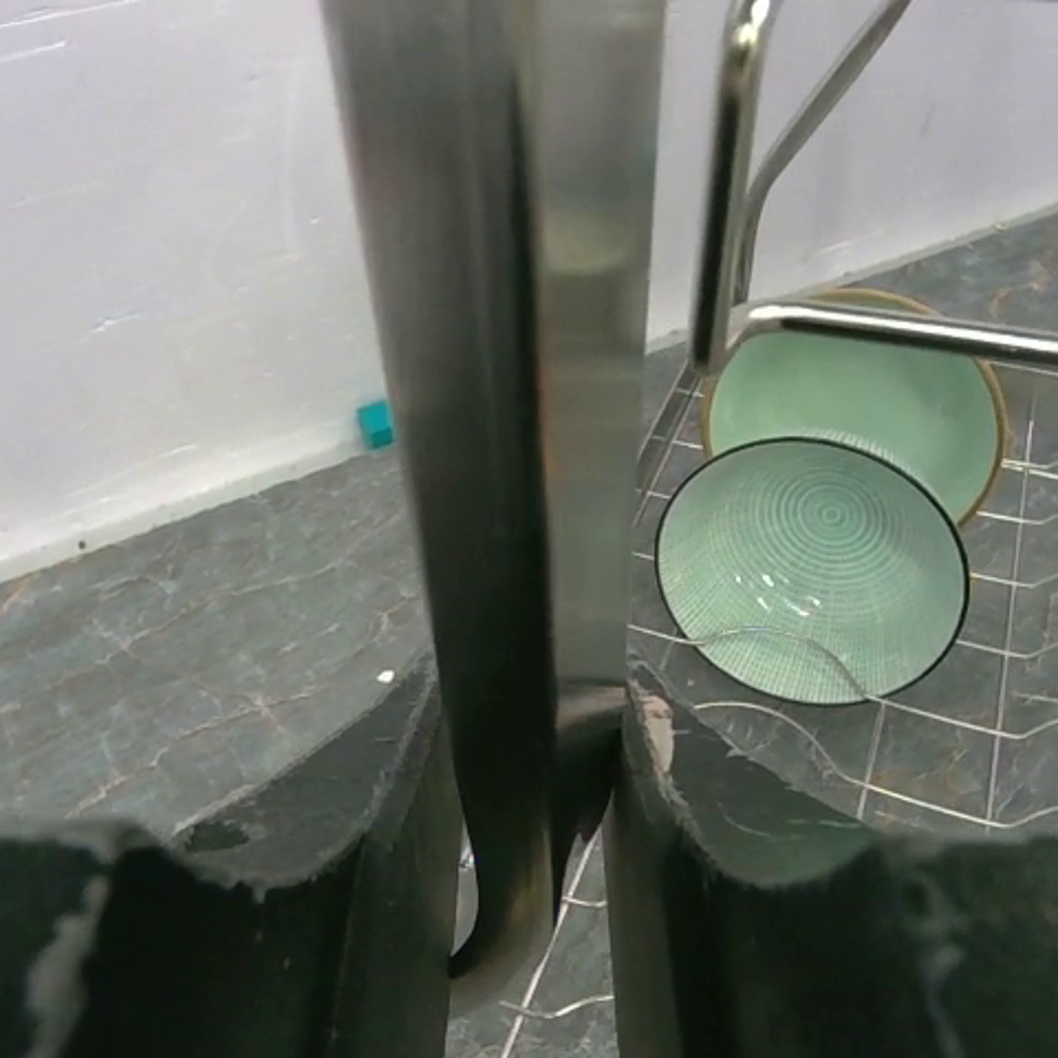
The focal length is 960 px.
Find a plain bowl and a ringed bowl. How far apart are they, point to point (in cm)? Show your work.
Plain bowl: pixel (887, 408), depth ~ 40.8 cm
Ringed bowl: pixel (803, 569), depth ~ 37.1 cm
Difference in the image plane ~ 8.2 cm
Depth difference = 40.8 - 37.1 = 3.7 cm
Total distance = sqrt(difference in the image plane**2 + depth difference**2) = sqrt(8.2**2 + 3.7**2) = 9.0 cm
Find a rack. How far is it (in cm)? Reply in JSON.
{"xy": [479, 397], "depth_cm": 7.2}
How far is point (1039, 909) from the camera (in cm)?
3.2
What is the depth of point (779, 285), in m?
0.640
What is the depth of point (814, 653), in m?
0.378
